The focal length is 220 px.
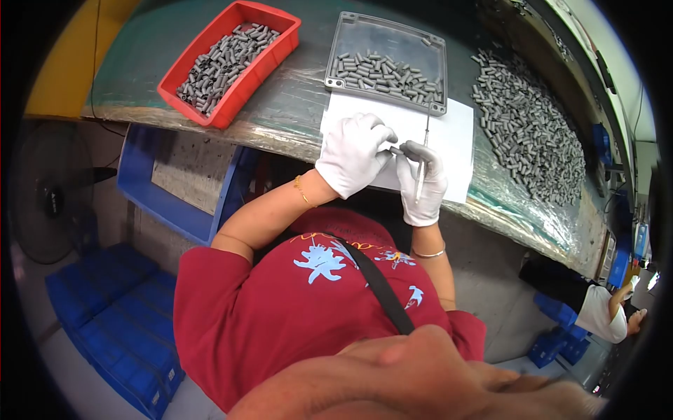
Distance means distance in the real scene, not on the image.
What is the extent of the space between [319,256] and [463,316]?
0.233m

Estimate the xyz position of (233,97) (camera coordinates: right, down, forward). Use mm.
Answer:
(-168, -186, 280)

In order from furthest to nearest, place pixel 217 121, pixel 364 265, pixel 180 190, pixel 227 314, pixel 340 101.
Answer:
pixel 180 190 → pixel 340 101 → pixel 217 121 → pixel 364 265 → pixel 227 314

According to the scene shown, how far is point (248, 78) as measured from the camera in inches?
10.86

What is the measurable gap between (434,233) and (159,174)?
1.050m

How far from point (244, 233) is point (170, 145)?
75.2 cm

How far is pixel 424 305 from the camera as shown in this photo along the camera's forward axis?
0.731ft

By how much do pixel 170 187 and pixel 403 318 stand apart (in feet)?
3.139

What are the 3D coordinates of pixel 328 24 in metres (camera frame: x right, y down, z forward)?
(-0.019, -0.383, 0.310)

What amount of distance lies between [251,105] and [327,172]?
0.701 ft

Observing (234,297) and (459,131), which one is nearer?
(234,297)

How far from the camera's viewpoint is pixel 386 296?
8.72 inches

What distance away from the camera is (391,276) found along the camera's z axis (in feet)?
0.786

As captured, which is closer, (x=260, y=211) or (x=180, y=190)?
(x=260, y=211)

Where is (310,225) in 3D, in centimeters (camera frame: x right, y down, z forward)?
(-4.8, 2.1, 37.6)

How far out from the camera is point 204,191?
698 millimetres

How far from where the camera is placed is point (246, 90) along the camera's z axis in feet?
0.996

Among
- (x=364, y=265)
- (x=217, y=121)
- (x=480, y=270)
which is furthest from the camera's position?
(x=480, y=270)

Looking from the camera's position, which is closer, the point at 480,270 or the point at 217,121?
the point at 217,121

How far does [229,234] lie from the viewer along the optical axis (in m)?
0.307

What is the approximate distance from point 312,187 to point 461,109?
35.2cm

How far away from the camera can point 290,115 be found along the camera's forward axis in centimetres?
34.2

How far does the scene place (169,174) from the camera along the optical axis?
0.698 m
